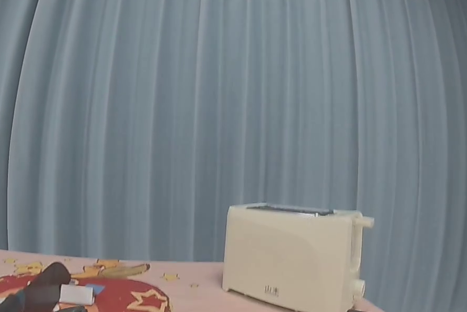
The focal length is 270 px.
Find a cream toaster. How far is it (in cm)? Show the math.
Pixel: (297, 259)
Edges: (288, 309), (302, 207)
Apparent size = √((302 - 288)² + (309 - 207)²) = 103 px
Physical size ≈ 15.9 cm
Depth = focal length × physical size / apparent size = 270 × 15.9 / 103 = 41.7 cm
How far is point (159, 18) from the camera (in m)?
1.10
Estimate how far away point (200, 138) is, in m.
1.13
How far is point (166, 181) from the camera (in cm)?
112.1
